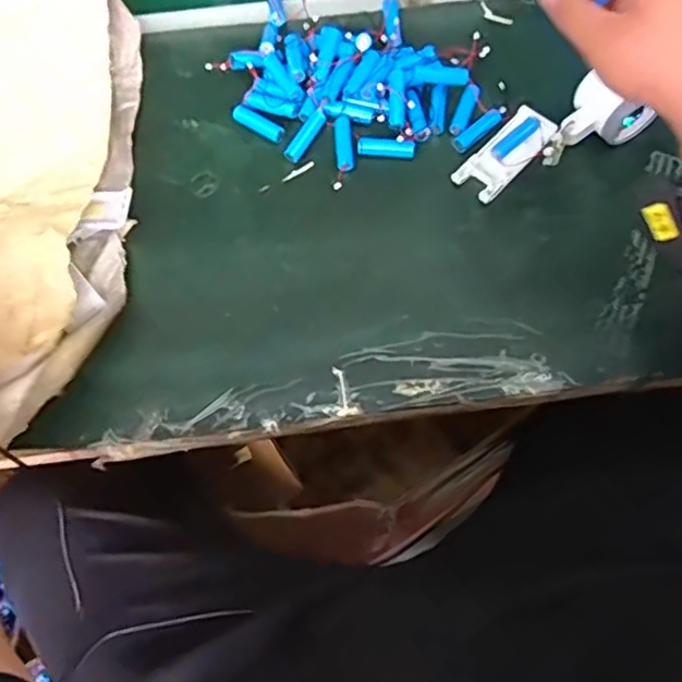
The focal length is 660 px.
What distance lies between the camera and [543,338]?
1.708 feet

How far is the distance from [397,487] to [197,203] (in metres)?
0.765

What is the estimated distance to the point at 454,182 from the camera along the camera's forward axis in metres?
0.571

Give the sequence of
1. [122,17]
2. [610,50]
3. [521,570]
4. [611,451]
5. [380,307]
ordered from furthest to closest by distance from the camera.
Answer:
[611,451] > [122,17] > [380,307] > [521,570] > [610,50]

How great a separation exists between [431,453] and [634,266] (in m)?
0.708

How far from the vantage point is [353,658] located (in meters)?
0.417

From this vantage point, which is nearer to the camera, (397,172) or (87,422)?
(87,422)

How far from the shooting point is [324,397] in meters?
0.502

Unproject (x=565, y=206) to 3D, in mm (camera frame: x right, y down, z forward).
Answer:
(195, -116, 568)

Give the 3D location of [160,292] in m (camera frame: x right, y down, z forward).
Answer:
(-0.147, -0.039, 0.535)

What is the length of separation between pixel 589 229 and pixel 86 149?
1.402ft

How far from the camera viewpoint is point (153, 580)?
57.3 centimetres

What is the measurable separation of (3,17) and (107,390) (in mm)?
315

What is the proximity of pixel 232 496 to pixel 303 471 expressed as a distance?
0.448 meters

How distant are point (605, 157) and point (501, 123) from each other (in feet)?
0.316

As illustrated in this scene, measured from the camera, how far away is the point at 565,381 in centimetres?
50.0

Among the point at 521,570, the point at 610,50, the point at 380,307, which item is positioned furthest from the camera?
the point at 380,307

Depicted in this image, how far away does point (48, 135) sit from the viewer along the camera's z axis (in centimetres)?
53.6

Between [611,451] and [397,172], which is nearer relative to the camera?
[397,172]

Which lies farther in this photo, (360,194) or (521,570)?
(360,194)

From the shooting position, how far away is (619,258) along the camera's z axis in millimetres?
545

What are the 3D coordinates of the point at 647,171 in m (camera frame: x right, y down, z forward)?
(0.271, -0.150, 0.580)

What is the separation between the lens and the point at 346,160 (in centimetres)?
58.1
